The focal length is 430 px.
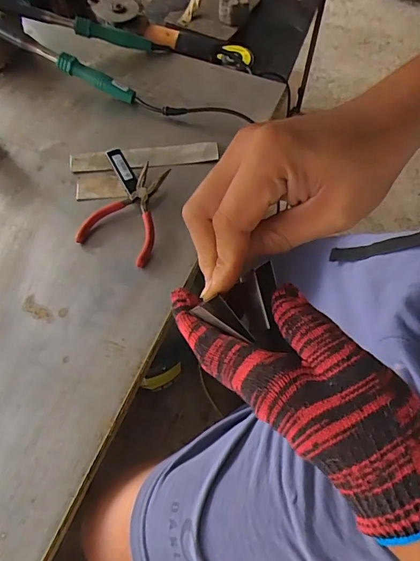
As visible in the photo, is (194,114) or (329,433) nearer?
(329,433)

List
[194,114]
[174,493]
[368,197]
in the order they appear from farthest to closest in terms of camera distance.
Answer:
[194,114] > [174,493] > [368,197]

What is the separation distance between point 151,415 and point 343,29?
202.4 cm

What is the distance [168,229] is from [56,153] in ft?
0.735

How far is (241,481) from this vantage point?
407 millimetres

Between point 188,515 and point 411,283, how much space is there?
1.090ft

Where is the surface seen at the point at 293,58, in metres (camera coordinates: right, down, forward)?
(0.212, -0.564, 1.092)

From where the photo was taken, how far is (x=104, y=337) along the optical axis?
0.506 meters

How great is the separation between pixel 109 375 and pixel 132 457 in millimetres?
731

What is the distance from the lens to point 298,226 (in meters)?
0.242

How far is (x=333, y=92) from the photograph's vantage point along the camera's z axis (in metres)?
1.857

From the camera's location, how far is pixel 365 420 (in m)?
0.203

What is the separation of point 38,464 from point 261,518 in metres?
0.229

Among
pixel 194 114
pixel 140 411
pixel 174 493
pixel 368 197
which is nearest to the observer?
pixel 368 197

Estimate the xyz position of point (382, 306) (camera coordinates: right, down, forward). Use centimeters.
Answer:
(19.2, 2.9, 47.9)

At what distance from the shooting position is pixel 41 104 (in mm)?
687

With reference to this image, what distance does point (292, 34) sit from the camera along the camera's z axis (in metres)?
1.069

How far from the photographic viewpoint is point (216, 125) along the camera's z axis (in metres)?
0.678

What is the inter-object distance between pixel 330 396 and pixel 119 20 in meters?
0.994

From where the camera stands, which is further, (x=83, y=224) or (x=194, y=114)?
(x=194, y=114)

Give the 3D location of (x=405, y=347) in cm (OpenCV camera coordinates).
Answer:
(18.9, 6.5, 41.5)

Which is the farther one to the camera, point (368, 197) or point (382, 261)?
point (382, 261)

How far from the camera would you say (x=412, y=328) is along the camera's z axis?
0.433 meters
